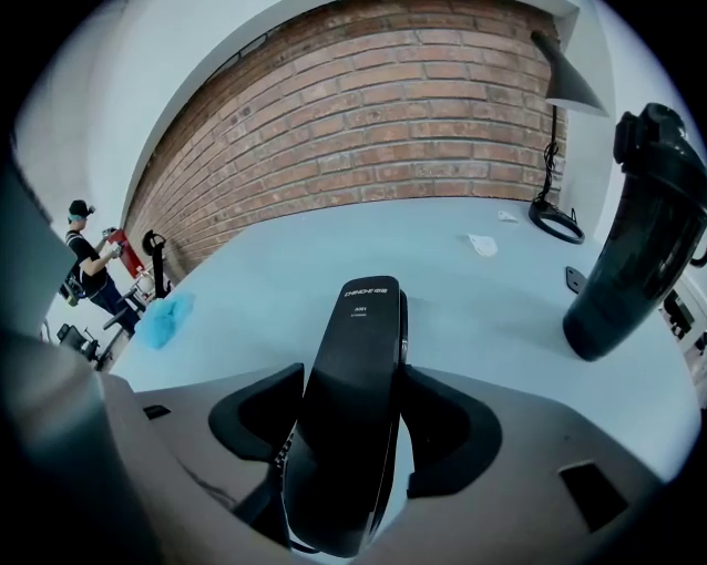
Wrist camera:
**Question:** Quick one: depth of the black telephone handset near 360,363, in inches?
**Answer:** Approximately 4.0 inches

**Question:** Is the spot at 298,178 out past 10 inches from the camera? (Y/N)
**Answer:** Y

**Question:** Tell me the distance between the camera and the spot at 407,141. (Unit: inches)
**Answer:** Approximately 15.2 inches

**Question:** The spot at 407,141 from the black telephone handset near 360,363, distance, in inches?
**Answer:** Approximately 22.2 inches

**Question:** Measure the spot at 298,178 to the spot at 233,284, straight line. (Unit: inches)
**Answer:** Approximately 17.5 inches

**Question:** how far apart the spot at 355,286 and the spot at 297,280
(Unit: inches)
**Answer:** Approximately 6.5 inches

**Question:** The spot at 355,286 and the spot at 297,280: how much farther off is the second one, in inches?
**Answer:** Approximately 5.4 inches

